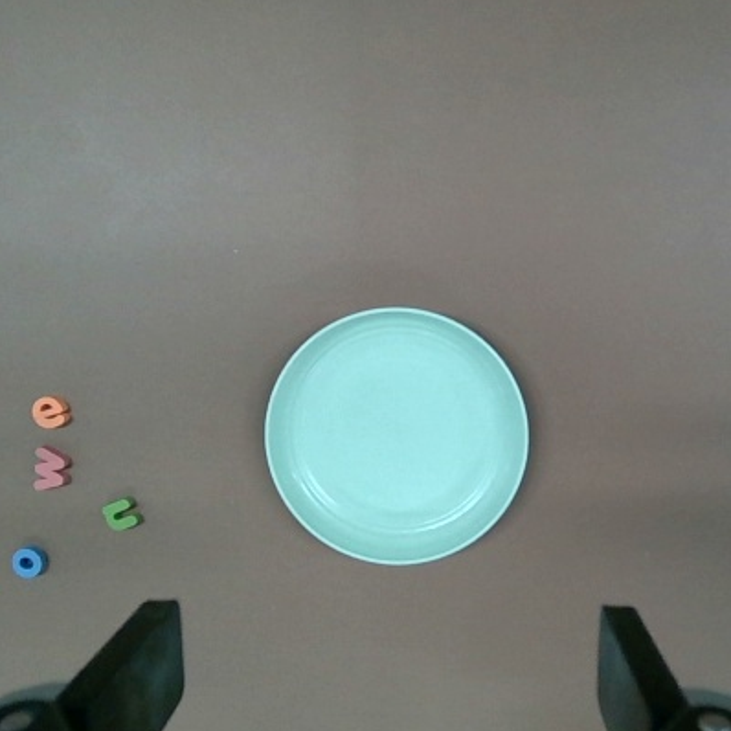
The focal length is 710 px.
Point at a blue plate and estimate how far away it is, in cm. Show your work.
Position in the image: (395, 438)
Endpoints: (267, 437), (528, 437)
Size in pixels = 528 - 267 = 261 px
Actual size: about 19.8 cm
Depth = focal length * actual size / size in pixels = 710 * 19.8 / 261 = 53.9 cm
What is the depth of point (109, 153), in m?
0.539
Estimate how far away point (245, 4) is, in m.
0.521
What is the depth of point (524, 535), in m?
0.569
